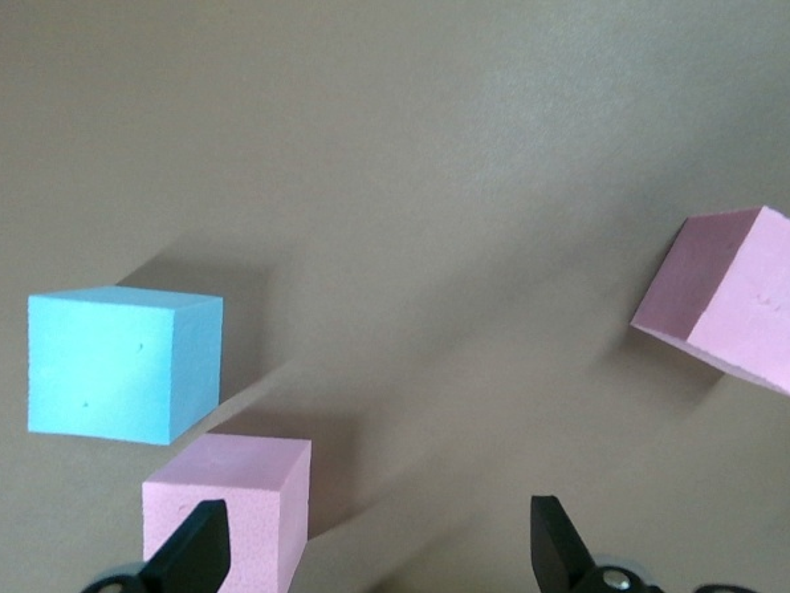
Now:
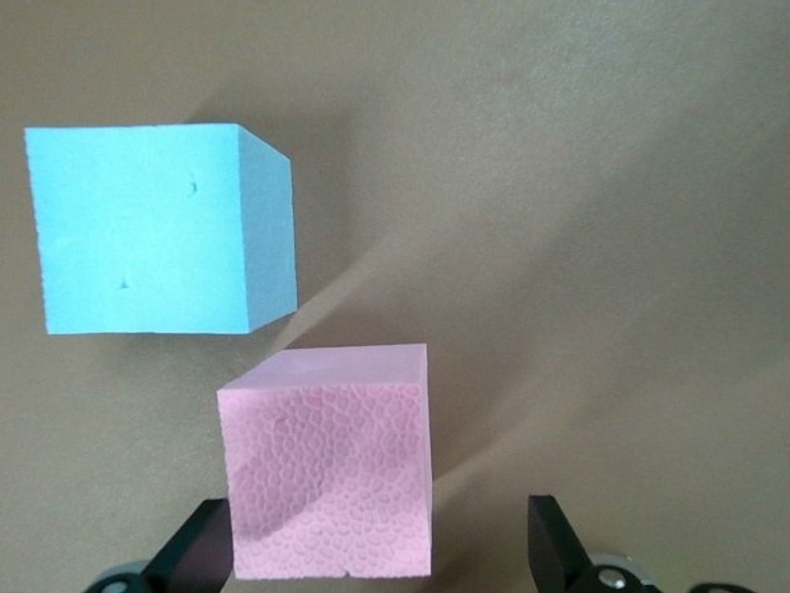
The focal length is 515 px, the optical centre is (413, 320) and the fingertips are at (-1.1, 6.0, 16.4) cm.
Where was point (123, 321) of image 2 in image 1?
[83, 428]
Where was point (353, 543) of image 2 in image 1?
[225, 592]
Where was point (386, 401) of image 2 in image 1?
[255, 501]
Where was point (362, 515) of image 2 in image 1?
[233, 574]
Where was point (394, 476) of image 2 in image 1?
[256, 551]
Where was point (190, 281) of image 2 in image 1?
[131, 406]
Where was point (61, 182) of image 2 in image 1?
[50, 332]
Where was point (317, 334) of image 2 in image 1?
[231, 425]
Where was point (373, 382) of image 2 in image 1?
[248, 487]
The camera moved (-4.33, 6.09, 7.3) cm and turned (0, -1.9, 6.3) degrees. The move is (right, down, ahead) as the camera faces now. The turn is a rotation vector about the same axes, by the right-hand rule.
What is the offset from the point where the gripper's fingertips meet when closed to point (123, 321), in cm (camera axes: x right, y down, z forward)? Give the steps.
Match in image 1: (83, 428)
Lens distortion: small
With the camera's turn undone = (83, 428) rotated by (0, 1.9, -6.3) degrees = (120, 460)
Parallax in y = 460 - 321 = 139 px
Pixels from centre = 460 - 320 = 140 px
Depth = (focal length * move down - pixels from centre * move ahead) / parallax = (515 * 6.09 - 140 * 7.3) / 139 = (3136.35 - 1022) / 139 = 2114.35 / 139 = 15.2 cm
Right of the camera = (x - centre x) * depth / focal length = (123 - 413) * 15.2 / 515 = -8.6 cm
Down from the camera = (y - centre y) * depth / focal length = (321 - 320) * 15.2 / 515 = 0.0 cm
Offset = (right, down, depth) - fingertips = (-8.6, 0.0, 15.2) - (-1.1, 6.0, 16.4) = (-7.5, -6.0, -1.2) cm
Between the fingers? no
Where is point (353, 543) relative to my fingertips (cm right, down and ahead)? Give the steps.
Match in image 1: (225, 592)
Lens distortion: small
With the camera's turn undone = (225, 592) rotated by (0, 1.9, -6.3) degrees = (275, 607)
Parallax in x = 275 - 353 = -78 px
Pixels from centre = 275 - 413 = -138 px
Depth = (focal length * move right - pixels from centre * move ahead) / parallax = (515 * (-4.33) - (-138) * 7.3) / (-78) = (-2229.95 - (-1007.4)) / (-78) = -1222.55 / (-78) = 15.7 cm
Right of the camera = (x - centre x) * depth / focal length = (353 - 413) * 15.7 / 515 = -1.8 cm
Down from the camera = (y - centre y) * depth / focal length = (543 - 320) * 15.7 / 515 = 6.8 cm
Offset = (right, down, depth) - fingertips = (-1.8, 6.8, 15.7) - (-1.1, 6.0, 16.4) = (-0.7, 0.8, -0.7) cm
Between the fingers? yes
